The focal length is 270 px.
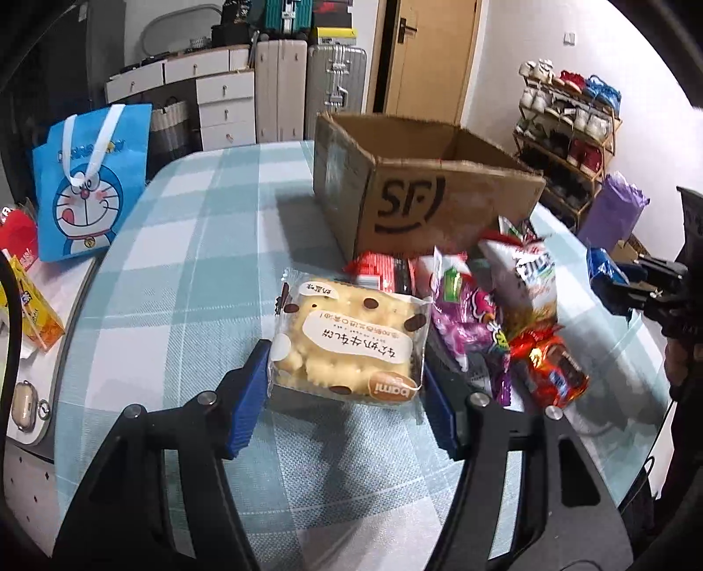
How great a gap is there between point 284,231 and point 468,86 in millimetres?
3232

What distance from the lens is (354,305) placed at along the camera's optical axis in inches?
4.60

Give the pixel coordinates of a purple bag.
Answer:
(615, 211)

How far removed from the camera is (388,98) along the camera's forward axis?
2.253 metres

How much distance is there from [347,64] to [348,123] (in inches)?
74.56

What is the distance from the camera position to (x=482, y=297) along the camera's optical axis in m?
0.207

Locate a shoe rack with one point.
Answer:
(567, 132)

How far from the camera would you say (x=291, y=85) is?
1.681 meters

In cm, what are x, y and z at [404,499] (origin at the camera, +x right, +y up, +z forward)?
(4.5, -16.4, 14.5)

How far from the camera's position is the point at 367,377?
9.7 cm

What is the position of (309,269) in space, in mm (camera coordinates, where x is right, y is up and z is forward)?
(-39, 7, 308)

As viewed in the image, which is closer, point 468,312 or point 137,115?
point 468,312

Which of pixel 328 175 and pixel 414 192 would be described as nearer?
pixel 414 192

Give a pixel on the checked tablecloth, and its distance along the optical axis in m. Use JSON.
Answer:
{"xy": [176, 264], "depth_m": 0.293}

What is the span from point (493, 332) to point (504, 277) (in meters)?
0.071

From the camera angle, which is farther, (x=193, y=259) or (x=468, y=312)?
(x=193, y=259)

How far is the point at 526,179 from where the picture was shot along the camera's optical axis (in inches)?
10.31

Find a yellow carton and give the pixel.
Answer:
[31, 308]

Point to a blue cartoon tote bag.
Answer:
(92, 185)

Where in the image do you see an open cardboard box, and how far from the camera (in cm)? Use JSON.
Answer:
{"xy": [440, 193], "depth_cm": 24.6}

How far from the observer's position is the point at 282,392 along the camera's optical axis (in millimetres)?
202

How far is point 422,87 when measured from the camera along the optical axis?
223.2 centimetres

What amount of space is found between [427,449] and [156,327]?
278 mm
